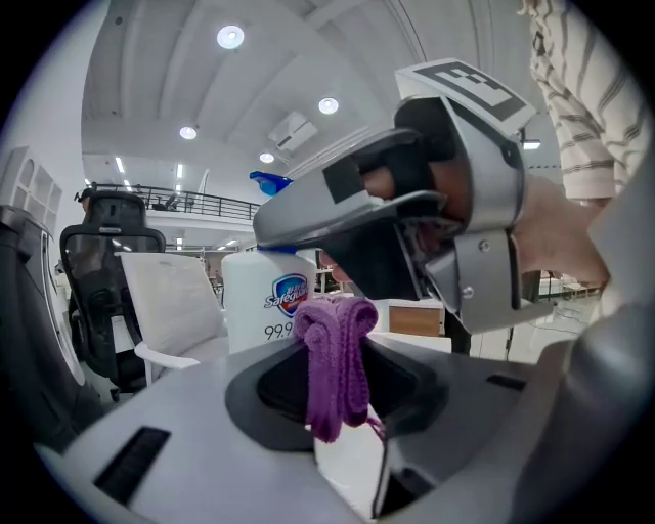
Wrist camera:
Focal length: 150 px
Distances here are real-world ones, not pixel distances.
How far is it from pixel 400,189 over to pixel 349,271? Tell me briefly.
About 70 mm apart.
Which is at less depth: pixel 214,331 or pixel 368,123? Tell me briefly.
The nearer one is pixel 214,331.
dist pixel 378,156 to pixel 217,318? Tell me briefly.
I get 953 mm.
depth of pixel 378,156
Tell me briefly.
I'd say 73 mm.
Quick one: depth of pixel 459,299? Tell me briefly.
That's 75 mm.
